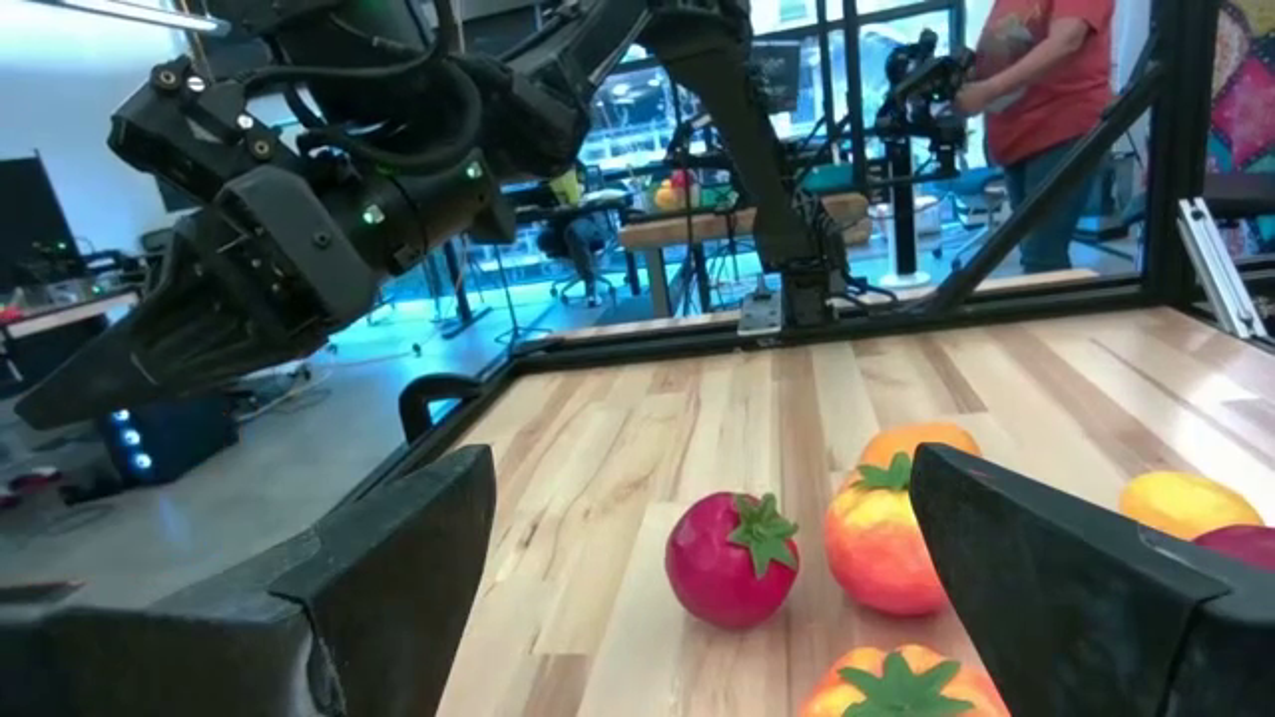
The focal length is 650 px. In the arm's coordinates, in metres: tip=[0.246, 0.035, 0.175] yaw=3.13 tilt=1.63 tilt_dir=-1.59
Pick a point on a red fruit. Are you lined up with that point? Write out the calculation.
Red fruit: at (732, 560)
Going straight down, the gripper lands: below the image
Offset right in the image: about 0.011 m
Offset up in the image: about 0.172 m
Image right, in the arm's axes = (cos(yaw), sin(yaw)) = (cos(3.13), sin(3.13)) = (-1.000, 0.012)
Image up, in the arm's axes = (-sin(yaw), cos(yaw)) = (-0.012, -1.000)
Move = offset right * image right + offset up * image up = 0.011 * (-1.000, 0.012) + 0.172 * (-0.012, -1.000) = (-0.013, -0.172) m
New position = tip + move = (0.246, 0.035) + (-0.013, -0.172) = (0.233, -0.137) m
Length of the move = sqrt((-0.013)^2 + (-0.172)^2) = 0.172 m
Lined up (within 0.02 m)? 0.172 >= 0.02, so no
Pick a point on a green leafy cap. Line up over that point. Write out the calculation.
Green leafy cap: at (764, 530)
Going straight down, the gripper lands: below the image
Offset right in the image: about 0.029 m
Offset up in the image: about 0.186 m
Image right, in the arm's axes = (cos(yaw), sin(yaw)) = (cos(3.13), sin(3.13)) = (-1.000, 0.012)
Image up, in the arm's axes = (-sin(yaw), cos(yaw)) = (-0.012, -1.000)
Move = offset right * image right + offset up * image up = 0.029 * (-1.000, 0.012) + 0.186 * (-0.012, -1.000) = (-0.031, -0.186) m
New position = tip + move = (0.246, 0.035) + (-0.031, -0.186) = (0.215, -0.151) m
Length of the move = sqrt((-0.031)^2 + (-0.186)^2) = 0.189 m
Lined up before the move (within 0.02 m)? 0.189 >= 0.02, so no
